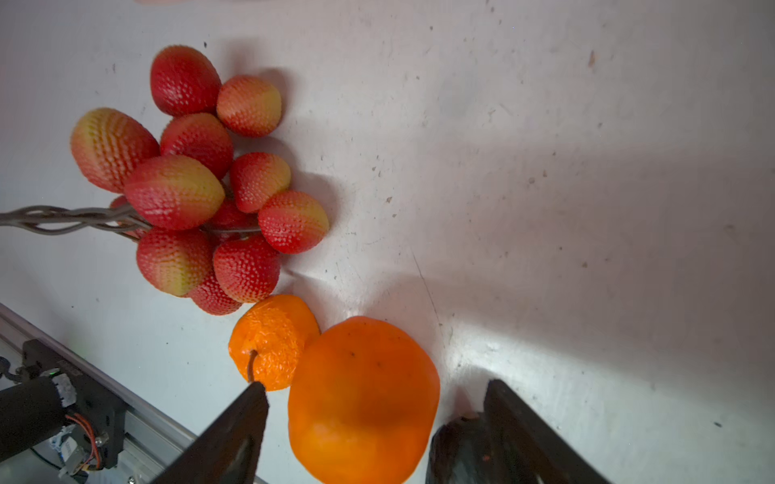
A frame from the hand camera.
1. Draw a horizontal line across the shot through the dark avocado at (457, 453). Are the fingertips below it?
No.
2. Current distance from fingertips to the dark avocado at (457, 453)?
66 millimeters.
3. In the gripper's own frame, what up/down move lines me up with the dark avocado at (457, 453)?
52 millimeters down.
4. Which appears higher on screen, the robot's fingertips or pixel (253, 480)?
The robot's fingertips.
